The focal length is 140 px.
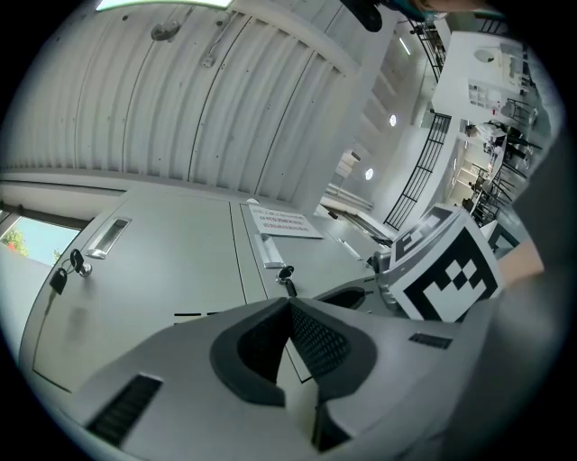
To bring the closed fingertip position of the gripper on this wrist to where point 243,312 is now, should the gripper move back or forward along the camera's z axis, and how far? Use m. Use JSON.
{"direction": "back", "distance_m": 0.037}

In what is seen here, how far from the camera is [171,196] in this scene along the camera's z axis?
280 mm

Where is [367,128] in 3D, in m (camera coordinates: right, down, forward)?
(2.932, -3.644, 3.850)

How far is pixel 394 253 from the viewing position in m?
0.089

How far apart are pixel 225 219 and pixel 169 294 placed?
203 mm

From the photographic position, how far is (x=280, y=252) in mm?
272

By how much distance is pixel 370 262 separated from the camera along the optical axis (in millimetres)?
356

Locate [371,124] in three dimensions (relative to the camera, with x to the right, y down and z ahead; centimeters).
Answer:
(315.6, -384.8, 381.8)

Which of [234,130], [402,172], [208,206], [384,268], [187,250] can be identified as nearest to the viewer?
[384,268]

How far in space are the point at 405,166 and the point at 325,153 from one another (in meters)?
6.142

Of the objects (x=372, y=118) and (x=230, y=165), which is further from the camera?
(x=372, y=118)

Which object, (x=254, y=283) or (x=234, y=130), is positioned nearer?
(x=254, y=283)

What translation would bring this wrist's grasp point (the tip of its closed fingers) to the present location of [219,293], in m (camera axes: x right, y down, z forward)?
(-0.092, 0.028, 0.041)

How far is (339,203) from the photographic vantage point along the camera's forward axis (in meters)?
4.901

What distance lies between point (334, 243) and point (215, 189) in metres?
1.245

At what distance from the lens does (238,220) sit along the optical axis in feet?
1.031

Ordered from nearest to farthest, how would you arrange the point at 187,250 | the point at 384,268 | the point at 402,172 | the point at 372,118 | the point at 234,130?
the point at 384,268, the point at 187,250, the point at 234,130, the point at 372,118, the point at 402,172

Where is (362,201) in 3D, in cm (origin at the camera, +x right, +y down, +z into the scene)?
(341.4, -121.5, 557.2)

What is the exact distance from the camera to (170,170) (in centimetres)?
99.6

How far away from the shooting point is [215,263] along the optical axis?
7.35 inches

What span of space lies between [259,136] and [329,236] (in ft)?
4.130

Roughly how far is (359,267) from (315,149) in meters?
1.488

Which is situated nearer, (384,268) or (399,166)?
(384,268)

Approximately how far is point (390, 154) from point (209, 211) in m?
7.491

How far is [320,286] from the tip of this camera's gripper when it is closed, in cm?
13.9

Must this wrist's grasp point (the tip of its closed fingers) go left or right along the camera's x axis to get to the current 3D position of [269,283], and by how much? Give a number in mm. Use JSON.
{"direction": "left", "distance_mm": 34}

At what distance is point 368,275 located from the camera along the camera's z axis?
317 mm
